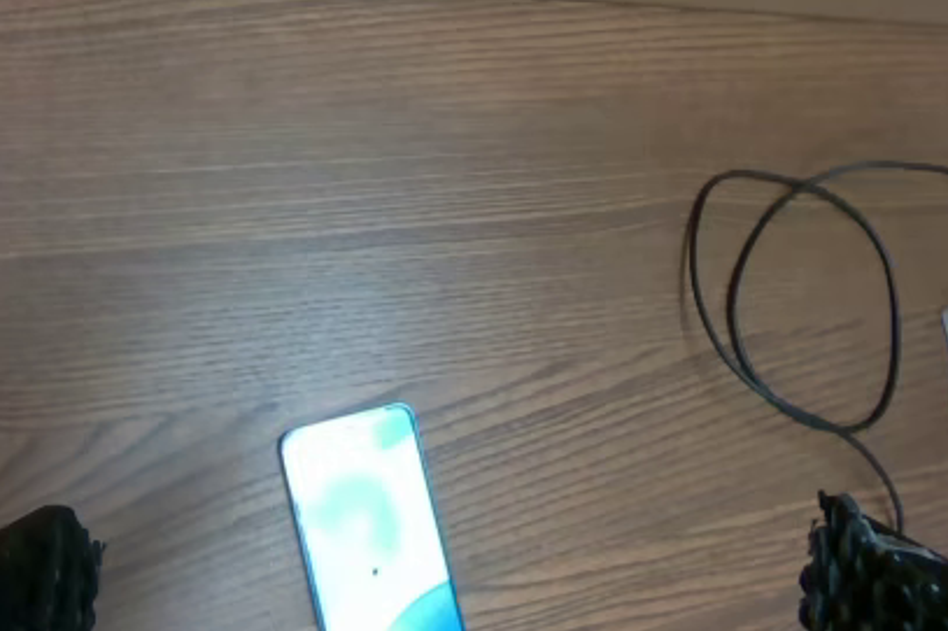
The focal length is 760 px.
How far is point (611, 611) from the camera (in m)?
0.460
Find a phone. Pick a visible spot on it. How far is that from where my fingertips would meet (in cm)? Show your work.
Where the fingertips would meet: pixel (451, 546), depth: about 9.5 cm
Phone: pixel (350, 455), depth: about 41.4 cm
Forward = object depth - fingertip depth = 41.4 - 9.5 = 31.9 cm
Right of the fingertips: about -5.8 cm
Down from the fingertips: about 6.3 cm
Distance = sqrt(forward^2 + right^2 + down^2) = sqrt(31.9^2 + (-5.8)^2 + 6.3^2) = 33.0 cm
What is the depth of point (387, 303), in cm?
45.0
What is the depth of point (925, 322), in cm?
61.0
